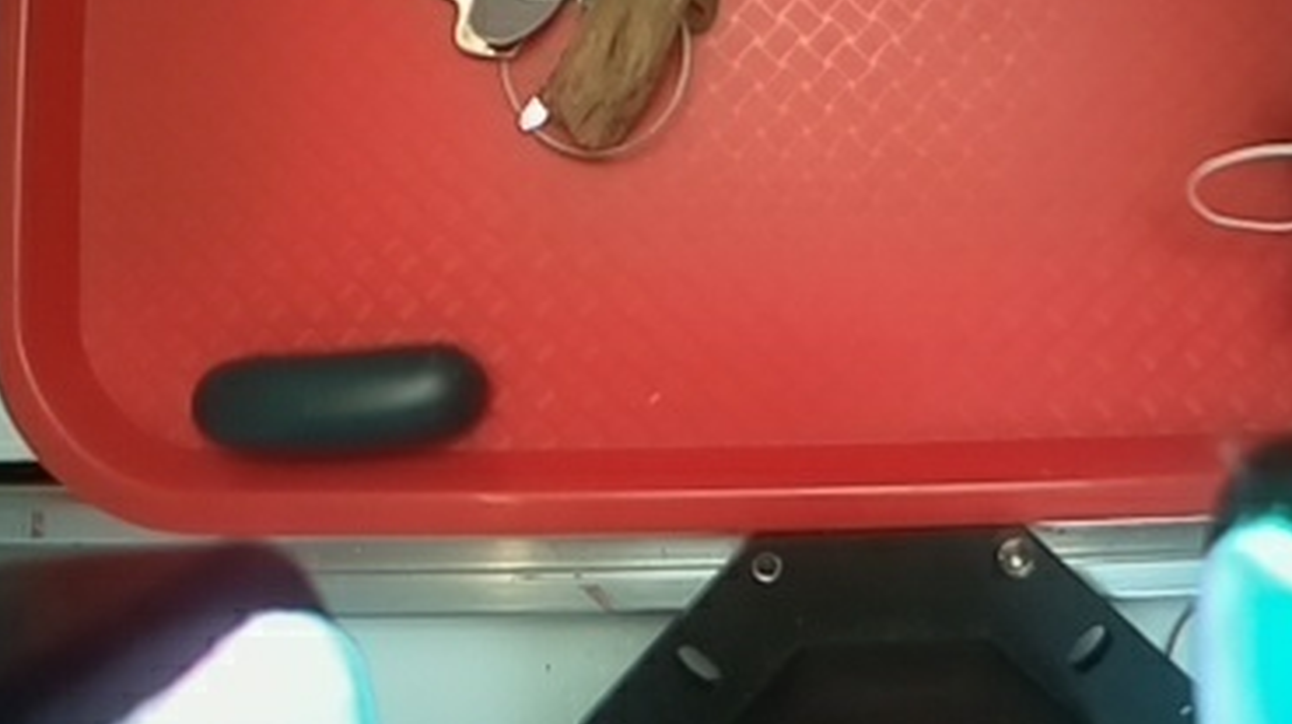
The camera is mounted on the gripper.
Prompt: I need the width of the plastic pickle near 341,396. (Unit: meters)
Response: Probably around 0.025 m.

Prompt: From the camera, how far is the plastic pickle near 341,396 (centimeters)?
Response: Looks like 26.4 cm.

